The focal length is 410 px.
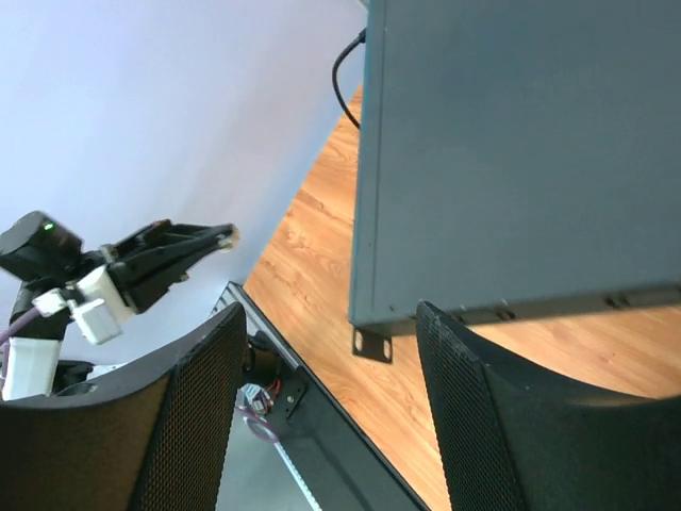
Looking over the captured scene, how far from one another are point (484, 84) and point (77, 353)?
0.96 m

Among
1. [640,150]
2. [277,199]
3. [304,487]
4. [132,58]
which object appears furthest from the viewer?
[277,199]

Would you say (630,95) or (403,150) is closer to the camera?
(630,95)

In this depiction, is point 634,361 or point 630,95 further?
point 634,361

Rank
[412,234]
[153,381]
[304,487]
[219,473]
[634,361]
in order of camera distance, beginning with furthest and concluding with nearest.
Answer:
[304,487]
[634,361]
[412,234]
[219,473]
[153,381]

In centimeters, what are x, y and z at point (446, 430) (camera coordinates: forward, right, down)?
(11.1, 3.0, 4.8)

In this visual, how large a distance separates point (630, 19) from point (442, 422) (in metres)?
0.23

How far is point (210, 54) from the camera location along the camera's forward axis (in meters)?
0.80

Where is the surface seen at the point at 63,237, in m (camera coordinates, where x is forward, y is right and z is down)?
(0.433, -0.289, -0.017)

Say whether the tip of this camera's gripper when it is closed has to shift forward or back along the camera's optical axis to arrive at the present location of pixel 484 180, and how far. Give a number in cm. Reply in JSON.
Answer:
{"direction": "forward", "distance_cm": 8.5}

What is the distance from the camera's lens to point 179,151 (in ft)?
2.73

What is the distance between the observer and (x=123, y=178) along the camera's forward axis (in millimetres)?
797

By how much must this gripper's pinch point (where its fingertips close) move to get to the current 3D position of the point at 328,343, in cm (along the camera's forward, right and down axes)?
(56.4, -1.2, 13.4)

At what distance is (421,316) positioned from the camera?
14.2 centimetres

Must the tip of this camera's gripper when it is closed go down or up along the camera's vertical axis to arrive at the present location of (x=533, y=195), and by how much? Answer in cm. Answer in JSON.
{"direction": "up", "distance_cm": 5.0}

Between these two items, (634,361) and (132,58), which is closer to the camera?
(634,361)

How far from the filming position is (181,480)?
86mm

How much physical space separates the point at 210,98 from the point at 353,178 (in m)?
0.33

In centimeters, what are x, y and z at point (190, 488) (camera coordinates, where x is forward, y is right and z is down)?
(9.1, -3.2, 5.2)

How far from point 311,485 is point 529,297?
0.56 metres

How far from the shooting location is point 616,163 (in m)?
0.19

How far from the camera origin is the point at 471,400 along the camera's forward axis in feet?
0.30

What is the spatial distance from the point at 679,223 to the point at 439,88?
0.555 ft

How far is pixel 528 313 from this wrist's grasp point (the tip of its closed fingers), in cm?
12.0

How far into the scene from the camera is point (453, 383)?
0.10 metres

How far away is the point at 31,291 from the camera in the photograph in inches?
17.25

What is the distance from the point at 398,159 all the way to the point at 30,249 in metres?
0.38
